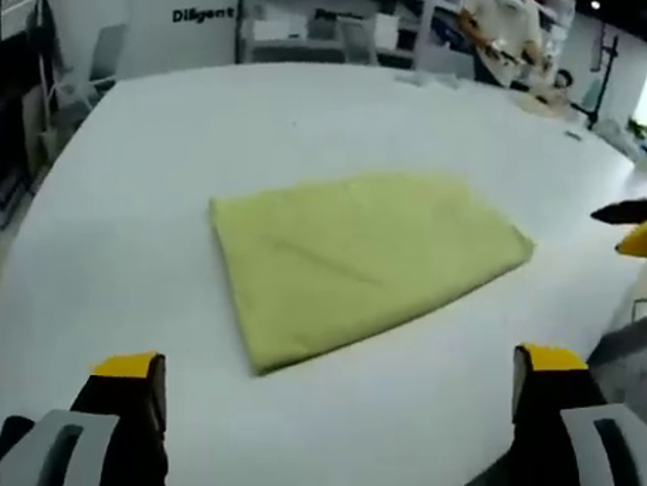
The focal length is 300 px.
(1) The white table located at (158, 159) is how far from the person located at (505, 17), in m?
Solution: ~1.870 meters
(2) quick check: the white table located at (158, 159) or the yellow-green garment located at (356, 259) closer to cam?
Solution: the yellow-green garment
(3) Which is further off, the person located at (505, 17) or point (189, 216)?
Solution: the person located at (505, 17)
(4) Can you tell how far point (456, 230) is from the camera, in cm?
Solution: ~35.7 centimeters
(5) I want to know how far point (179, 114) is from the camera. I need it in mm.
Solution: ~545 millimeters
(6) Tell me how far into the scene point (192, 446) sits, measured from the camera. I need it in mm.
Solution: ~161 millimeters
